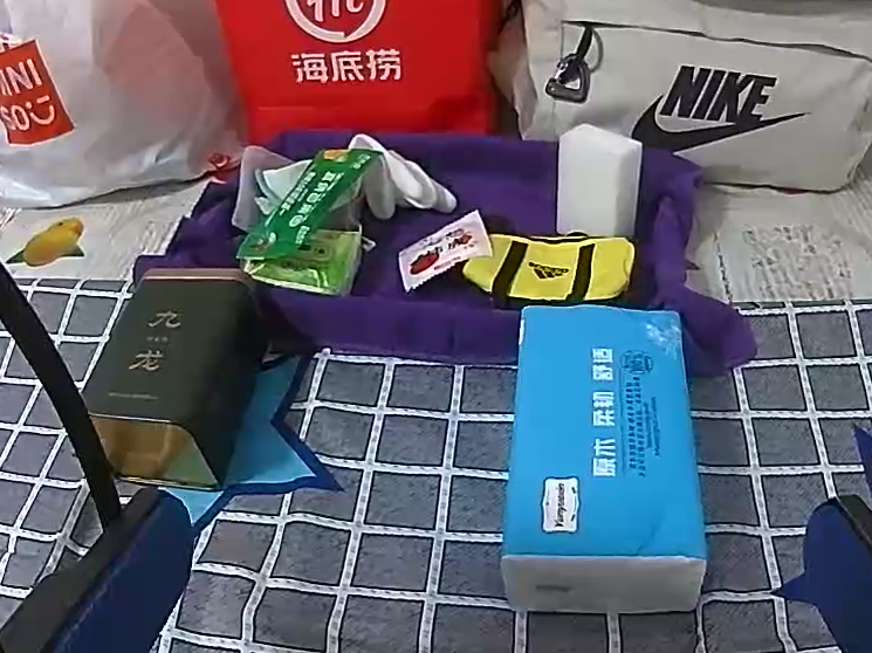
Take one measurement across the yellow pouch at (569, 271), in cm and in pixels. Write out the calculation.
Physical size: about 10.8 cm
Edges: (460, 268), (631, 273)
Size in the image = sqrt((631 - 460)^2 + (273 - 268)^2) = 171 px
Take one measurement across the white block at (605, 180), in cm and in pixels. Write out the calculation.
Physical size: about 5.7 cm
Edges: (557, 179), (639, 181)
Size in the image = sqrt((639 - 557)^2 + (181 - 179)^2) = 82 px
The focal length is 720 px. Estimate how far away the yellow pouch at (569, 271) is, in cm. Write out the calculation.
Depth = focal length * physical size / size in the image = 720 * 10.8 / 171 = 45.5 cm
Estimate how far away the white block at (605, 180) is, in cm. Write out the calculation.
Depth = focal length * physical size / size in the image = 720 * 5.7 / 82 = 50.0 cm
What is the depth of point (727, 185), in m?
0.585
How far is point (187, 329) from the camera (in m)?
0.378
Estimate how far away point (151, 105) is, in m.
0.549
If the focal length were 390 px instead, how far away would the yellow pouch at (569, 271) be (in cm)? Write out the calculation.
Depth = focal length * physical size / size in the image = 390 * 10.8 / 171 = 24.6 cm
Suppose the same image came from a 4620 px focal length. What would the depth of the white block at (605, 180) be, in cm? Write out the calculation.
Depth = focal length * physical size / size in the image = 4620 * 5.7 / 82 = 321.1 cm
